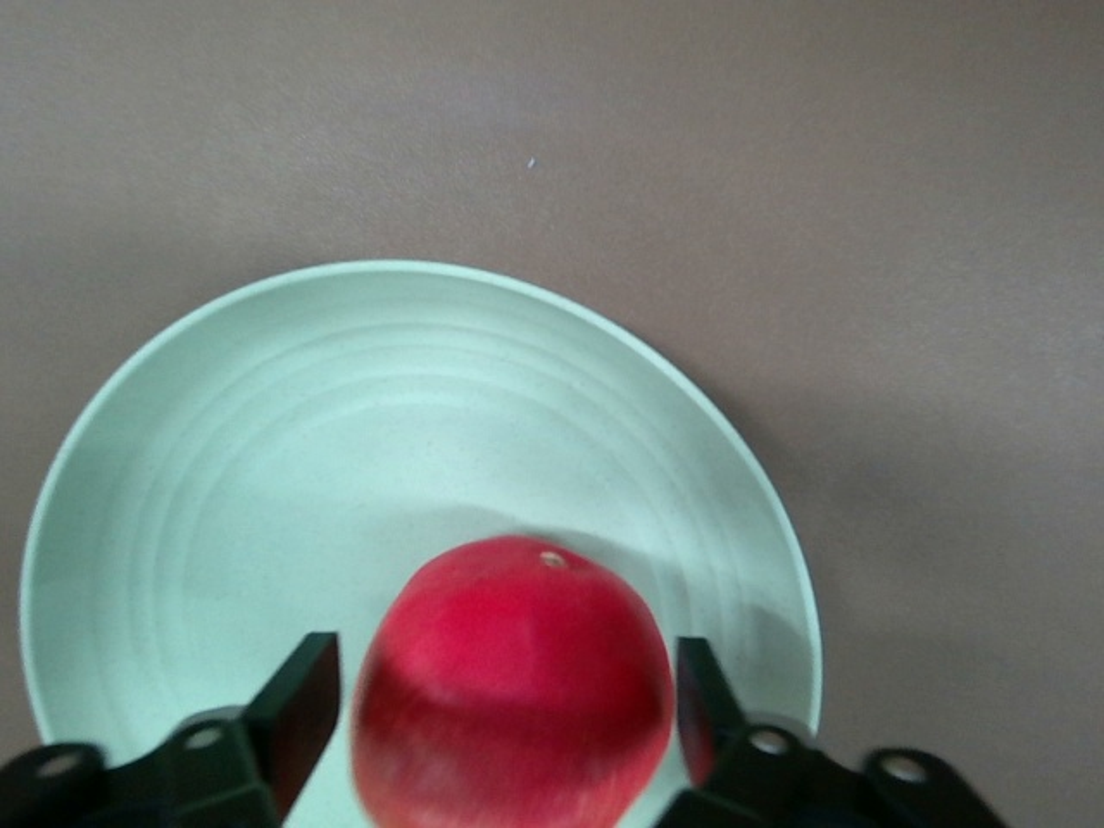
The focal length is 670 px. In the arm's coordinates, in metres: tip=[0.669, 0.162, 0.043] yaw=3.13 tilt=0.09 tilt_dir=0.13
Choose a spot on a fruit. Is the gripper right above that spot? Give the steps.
Fruit: pixel (514, 699)
Spot straight below the gripper: (512, 659)
Offset right in the image ≈ 0.006 m
Offset up in the image ≈ 0.010 m (measured parallel to the ground, though from here the point appears below the landing spot)
Image right, in the arm's axes = (cos(yaw), sin(yaw)) = (cos(3.13), sin(3.13)) = (-1.000, 0.012)
Image up, in the arm's axes = (-sin(yaw), cos(yaw)) = (-0.012, -1.000)
Move = offset right × image right + offset up × image up = 0.006 × (-1.000, 0.012) + 0.010 × (-0.012, -1.000) = (-0.006, -0.010) m
Goal = tip + move = (0.669, 0.162) + (-0.006, -0.010) = (0.663, 0.152) m
Length of the move = √((-0.006)² + (-0.010)²) = 0.012 m
Lined up (within 0.02 m)? 0.012 < 0.02, so yes
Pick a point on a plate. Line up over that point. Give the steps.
Plate: pixel (347, 421)
Spot straight below the gripper: (512, 659)
Offset right in the image ≈ -0.055 m
Offset up in the image ≈ 0.053 m
Image right, in the arm's axes = (cos(yaw), sin(yaw)) = (cos(3.13), sin(3.13)) = (-1.000, 0.012)
Image up, in the arm's axes = (-sin(yaw), cos(yaw)) = (-0.012, -1.000)
Move = offset right × image right + offset up × image up = -0.055 × (-1.000, 0.012) + 0.053 × (-0.012, -1.000) = (0.054, -0.054) m
Goal = tip + move = (0.669, 0.162) + (0.054, -0.054) = (0.723, 0.108) m
Length of the move = √(0.054² + (-0.054)²) = 0.076 m
Lined up before the move (within 0.02 m)? 0.076 ≥ 0.02, so no
